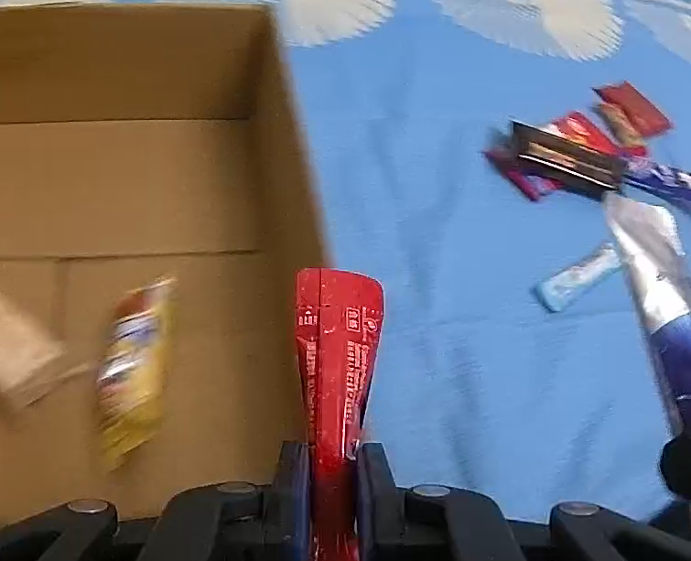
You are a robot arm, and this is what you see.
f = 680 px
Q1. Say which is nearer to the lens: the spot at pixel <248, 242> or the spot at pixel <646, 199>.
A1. The spot at pixel <248, 242>.

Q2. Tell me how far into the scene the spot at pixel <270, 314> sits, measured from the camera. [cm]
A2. Roughly 40.6 centimetres.

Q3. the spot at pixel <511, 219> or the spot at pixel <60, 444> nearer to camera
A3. The spot at pixel <60, 444>.

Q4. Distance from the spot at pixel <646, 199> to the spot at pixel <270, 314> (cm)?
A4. Roughly 38.0 centimetres.

